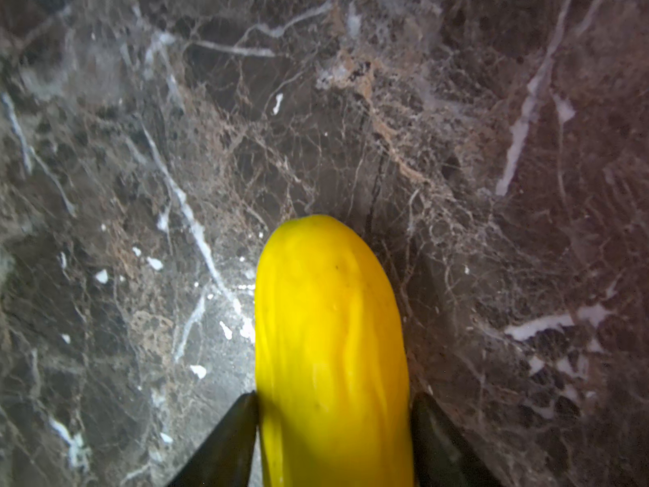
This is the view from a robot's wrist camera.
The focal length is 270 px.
Input: Please tell me the depth of the smooth oblong yellow plastic fruit at <330, 321> as seen from the camera. Answer in m.
Output: Depth: 0.075 m.
Input: Judging by depth only, is the surface at <597, 52> nearer to the viewer than the surface at <132, 471>? Reply YES or NO.
Output: YES
Input: How long would a straight line from the surface at <25, 116> to the surface at <220, 345> be? Answer in m.
Output: Roughly 0.160 m.
Input: Work out how far the surface at <178, 392> is from the camera's viewpoint. Answer in m.
Output: The surface at <178, 392> sits about 0.133 m away.
